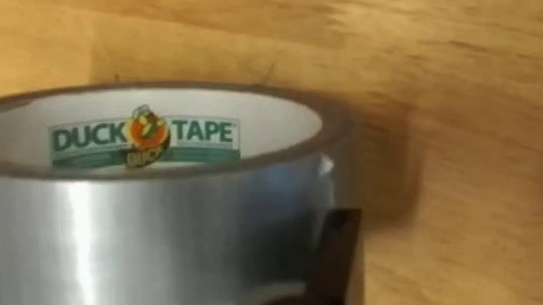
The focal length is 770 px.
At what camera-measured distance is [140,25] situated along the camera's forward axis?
0.229 meters

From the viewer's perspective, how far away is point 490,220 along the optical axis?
0.694 ft

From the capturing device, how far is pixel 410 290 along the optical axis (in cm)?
22.6

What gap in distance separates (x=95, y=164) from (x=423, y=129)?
0.280 ft

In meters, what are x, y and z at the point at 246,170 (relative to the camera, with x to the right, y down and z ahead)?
(-0.004, 0.003, 0.148)

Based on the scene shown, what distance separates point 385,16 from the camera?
205 millimetres

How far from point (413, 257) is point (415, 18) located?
70 mm

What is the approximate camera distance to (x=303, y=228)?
157 mm

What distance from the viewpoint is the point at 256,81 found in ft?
0.731

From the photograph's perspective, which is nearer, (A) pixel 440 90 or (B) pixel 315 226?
(B) pixel 315 226

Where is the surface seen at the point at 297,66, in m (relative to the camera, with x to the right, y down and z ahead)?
(0.008, -0.024, 0.217)

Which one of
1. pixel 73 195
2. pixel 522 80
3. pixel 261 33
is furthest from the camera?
pixel 261 33

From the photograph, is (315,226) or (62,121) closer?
(315,226)

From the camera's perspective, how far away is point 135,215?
0.144 metres

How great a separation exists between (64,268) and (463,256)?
114mm

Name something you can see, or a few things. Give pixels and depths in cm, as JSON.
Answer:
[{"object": "grey tape", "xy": [118, 263], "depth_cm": 14.6}]

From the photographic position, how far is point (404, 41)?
0.673ft

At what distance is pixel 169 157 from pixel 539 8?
104 millimetres
